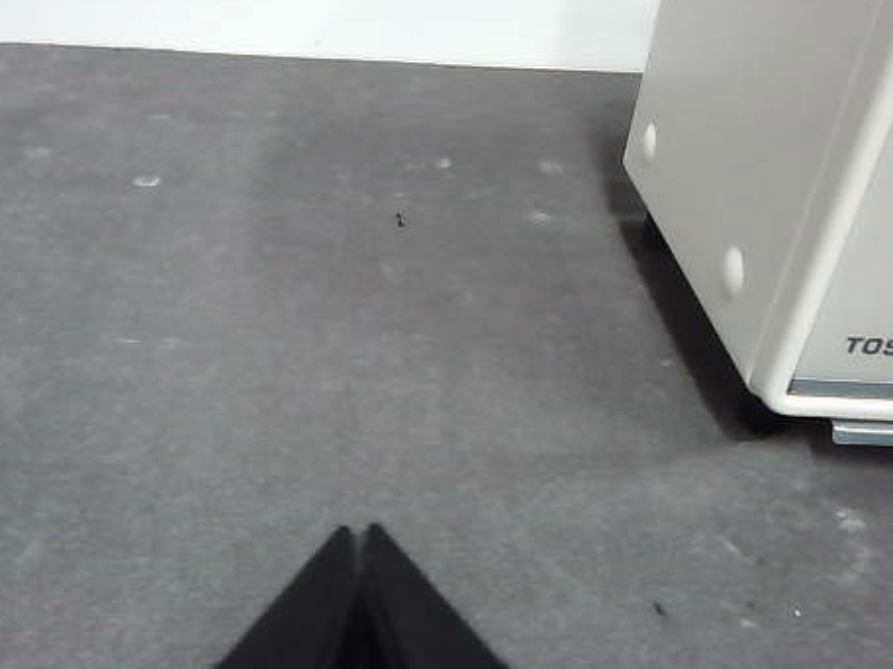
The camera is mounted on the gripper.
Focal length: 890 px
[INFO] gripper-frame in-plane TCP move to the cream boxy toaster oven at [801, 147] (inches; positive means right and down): +5.3, -1.1
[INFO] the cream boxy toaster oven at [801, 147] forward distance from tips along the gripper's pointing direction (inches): 6.9
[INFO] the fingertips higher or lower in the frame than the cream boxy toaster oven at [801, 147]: lower
